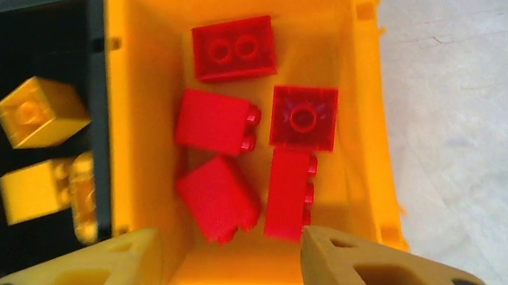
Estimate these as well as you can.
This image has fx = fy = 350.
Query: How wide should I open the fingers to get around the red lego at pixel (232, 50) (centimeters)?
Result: 5cm
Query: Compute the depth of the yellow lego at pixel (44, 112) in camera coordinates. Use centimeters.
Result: 22cm
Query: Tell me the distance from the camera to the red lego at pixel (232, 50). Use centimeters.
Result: 21cm
